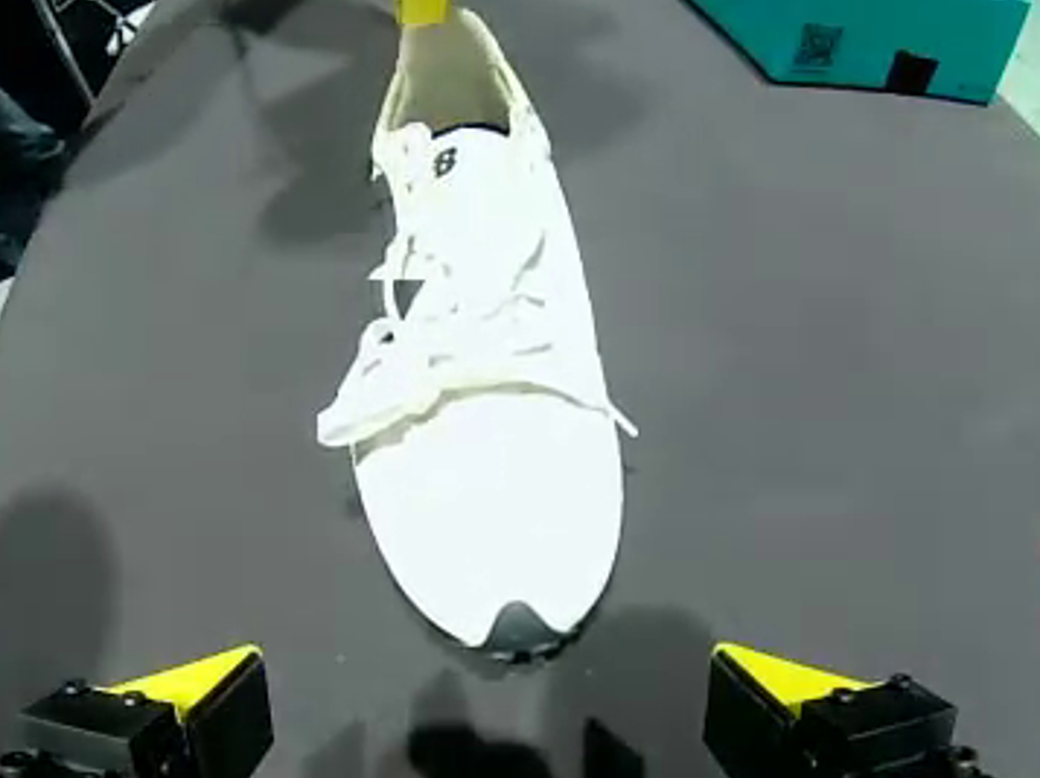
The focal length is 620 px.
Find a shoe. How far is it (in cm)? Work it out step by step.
Pixel: (470, 415)
Opposite edges: (346, 377), (589, 305)
Size in the image = √((589 - 346)² + (377 - 305)²) = 253 px
Real size ≈ 8.9 cm
Distance from the camera = focal length × real size / size in the image = 620 × 8.9 / 253 = 21.8 cm
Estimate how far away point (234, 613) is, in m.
0.243
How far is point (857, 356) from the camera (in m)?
0.282
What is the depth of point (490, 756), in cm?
21.2
